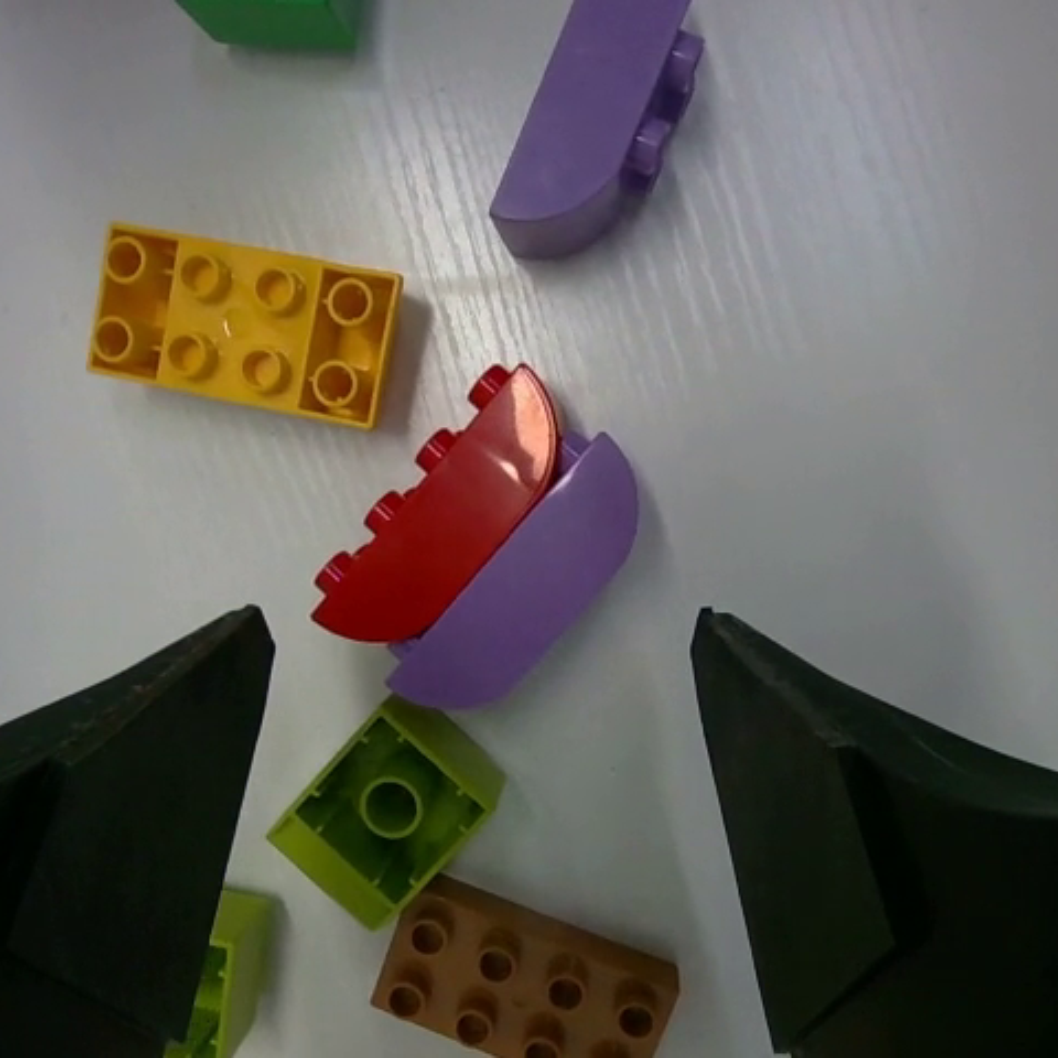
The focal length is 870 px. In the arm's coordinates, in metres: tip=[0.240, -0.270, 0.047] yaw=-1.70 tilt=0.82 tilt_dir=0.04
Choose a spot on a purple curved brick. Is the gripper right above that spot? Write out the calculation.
Purple curved brick: at (532, 591)
Going straight down, the gripper lands at: (493, 625)
Gap right in the image: about 0.007 m
Gap up in the image: about 0.006 m
Image right, in the arm's axes = (cos(yaw), sin(yaw)) = (cos(-1.70), sin(-1.70)) = (-0.129, -0.992)
Image up, in the arm's axes = (-sin(yaw), cos(yaw)) = (0.992, -0.129)
Move = gap right * image right + gap up * image up = 0.007 * (-0.129, -0.992) + 0.006 * (0.992, -0.129) = (0.005, -0.008) m
New position = tip + move = (0.240, -0.270) + (0.005, -0.008) = (0.245, -0.278) m
Length of the move = sqrt(0.005^2 + (-0.008)^2) = 0.009 m
Lined up (within 0.02 m)? 0.009 < 0.02, so yes
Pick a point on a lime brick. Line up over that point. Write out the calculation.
Lime brick: at (389, 810)
Going straight down, the gripper lands at: (493, 625)
Gap right in the image: about -0.026 m
Gap up in the image: about -0.042 m
Image right, in the arm's axes = (cos(yaw), sin(yaw)) = (cos(-1.70), sin(-1.70)) = (-0.129, -0.992)
Image up, in the arm's axes = (-sin(yaw), cos(yaw)) = (0.992, -0.129)
Move = gap right * image right + gap up * image up = -0.026 * (-0.129, -0.992) + (-0.042) * (0.992, -0.129) = (-0.038, 0.031) m
New position = tip + move = (0.240, -0.270) + (-0.038, 0.031) = (0.202, -0.239) m
Length of the move = sqrt((-0.038)^2 + 0.031^2) = 0.049 m
Lined up to begin with (within 0.02 m)? 0.049 >= 0.02, so no
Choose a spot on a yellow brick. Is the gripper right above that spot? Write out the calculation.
Yellow brick: at (247, 325)
Going straight down, the gripper lands at: (493, 625)
Gap right in the image: about -0.052 m
Gap up in the image: about 0.059 m
Image right, in the arm's axes = (cos(yaw), sin(yaw)) = (cos(-1.70), sin(-1.70)) = (-0.129, -0.992)
Image up, in the arm's axes = (-sin(yaw), cos(yaw)) = (0.992, -0.129)
Move = gap right * image right + gap up * image up = -0.052 * (-0.129, -0.992) + 0.059 * (0.992, -0.129) = (0.065, 0.044) m
New position = tip + move = (0.240, -0.270) + (0.065, 0.044) = (0.305, -0.226) m
Length of the move = sqrt(0.065^2 + 0.044^2) = 0.078 m
Lined up (within 0.02 m)? 0.078 >= 0.02, so no
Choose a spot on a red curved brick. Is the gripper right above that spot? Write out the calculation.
Red curved brick: at (446, 508)
Going straight down, the gripper lands at: (493, 625)
Gap right in the image: about -0.009 m
Gap up in the image: about 0.022 m
Image right, in the arm's axes = (cos(yaw), sin(yaw)) = (cos(-1.70), sin(-1.70)) = (-0.129, -0.992)
Image up, in the arm's axes = (-sin(yaw), cos(yaw)) = (0.992, -0.129)
Move = gap right * image right + gap up * image up = -0.009 * (-0.129, -0.992) + 0.022 * (0.992, -0.129) = (0.023, 0.006) m
New position = tip + move = (0.240, -0.270) + (0.023, 0.006) = (0.263, -0.264) m
Length of the move = sqrt(0.023^2 + 0.006^2) = 0.024 m
Lined up (within 0.02 m)? 0.024 >= 0.02, so no
